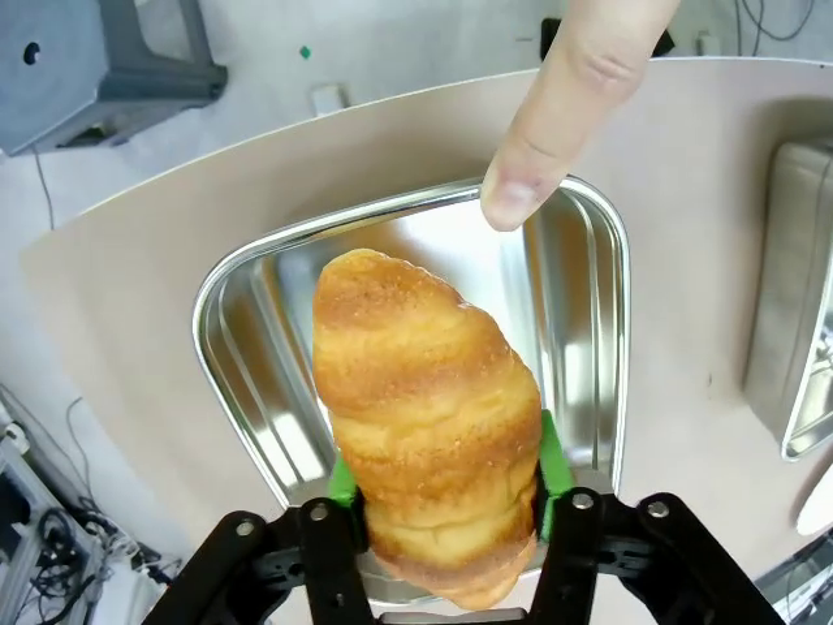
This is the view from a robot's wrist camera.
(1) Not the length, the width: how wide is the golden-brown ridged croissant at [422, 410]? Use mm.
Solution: ~52 millimetres
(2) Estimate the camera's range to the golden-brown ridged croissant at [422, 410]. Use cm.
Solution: ~10.4 centimetres
